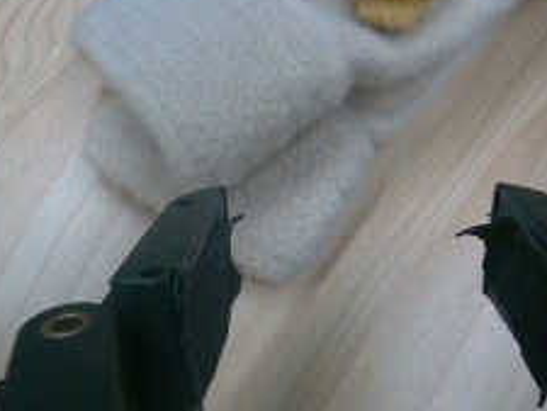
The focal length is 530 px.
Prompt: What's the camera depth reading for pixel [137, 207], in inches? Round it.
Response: 6

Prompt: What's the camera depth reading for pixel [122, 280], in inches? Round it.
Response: 3

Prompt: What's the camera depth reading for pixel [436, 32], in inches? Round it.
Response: 6

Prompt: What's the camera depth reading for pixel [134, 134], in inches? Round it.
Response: 6

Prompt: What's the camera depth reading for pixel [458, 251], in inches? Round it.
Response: 6

